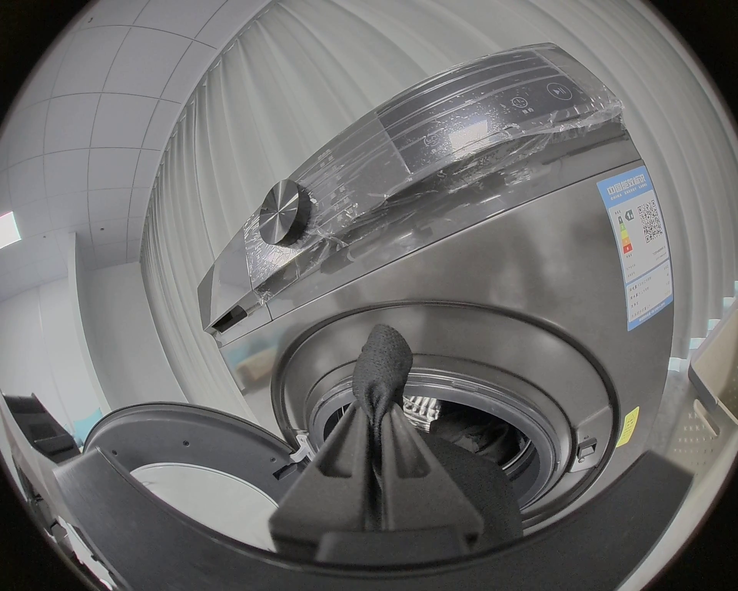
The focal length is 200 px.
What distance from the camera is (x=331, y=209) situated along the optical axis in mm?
144

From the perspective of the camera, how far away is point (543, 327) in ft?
0.37

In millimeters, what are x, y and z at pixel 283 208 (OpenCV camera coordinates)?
(-72, -73, 152)

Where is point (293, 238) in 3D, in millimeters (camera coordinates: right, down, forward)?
(-63, -47, 157)

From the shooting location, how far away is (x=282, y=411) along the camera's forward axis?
269 mm

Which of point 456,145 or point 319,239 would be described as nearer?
point 456,145

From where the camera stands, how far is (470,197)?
0.11 meters

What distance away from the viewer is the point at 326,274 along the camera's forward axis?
0.16 metres

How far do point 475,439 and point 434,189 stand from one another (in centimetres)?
39.8

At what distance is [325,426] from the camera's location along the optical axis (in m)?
0.23

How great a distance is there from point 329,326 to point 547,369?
19.2 cm

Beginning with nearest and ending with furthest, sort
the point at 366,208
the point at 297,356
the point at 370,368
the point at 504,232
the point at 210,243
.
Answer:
1. the point at 370,368
2. the point at 504,232
3. the point at 366,208
4. the point at 297,356
5. the point at 210,243

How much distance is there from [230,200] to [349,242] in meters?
1.00

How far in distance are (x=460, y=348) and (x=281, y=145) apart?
91.4 centimetres

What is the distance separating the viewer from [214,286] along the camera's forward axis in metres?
0.25

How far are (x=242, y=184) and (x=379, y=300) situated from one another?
0.96m

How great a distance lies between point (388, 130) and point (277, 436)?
1.336 feet

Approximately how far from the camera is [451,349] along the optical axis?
0.15m

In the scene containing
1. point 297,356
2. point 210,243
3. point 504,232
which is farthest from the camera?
point 210,243

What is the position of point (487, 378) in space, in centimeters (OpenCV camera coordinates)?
(9.7, 6.8, 14.2)

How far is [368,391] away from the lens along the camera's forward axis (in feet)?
0.24

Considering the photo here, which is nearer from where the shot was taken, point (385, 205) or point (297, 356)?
point (385, 205)

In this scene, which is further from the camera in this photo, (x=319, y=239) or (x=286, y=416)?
(x=286, y=416)
